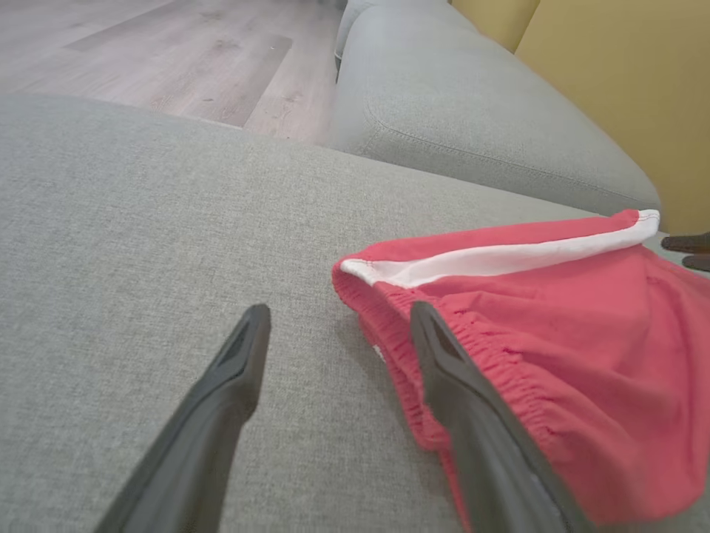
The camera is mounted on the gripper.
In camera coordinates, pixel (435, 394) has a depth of 8cm.
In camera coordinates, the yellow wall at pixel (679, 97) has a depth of 69cm.
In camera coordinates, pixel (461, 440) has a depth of 7cm.
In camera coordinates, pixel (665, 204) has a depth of 67cm.
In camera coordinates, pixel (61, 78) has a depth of 107cm.
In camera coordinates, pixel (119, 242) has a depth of 18cm.
